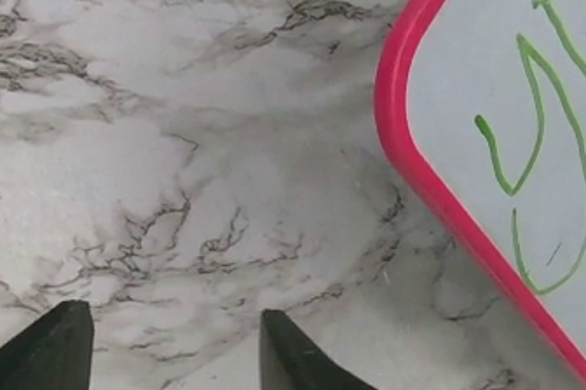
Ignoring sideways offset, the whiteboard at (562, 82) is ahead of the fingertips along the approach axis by 7.7 centimetres.
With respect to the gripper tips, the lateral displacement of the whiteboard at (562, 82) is 11.2 centimetres to the right.
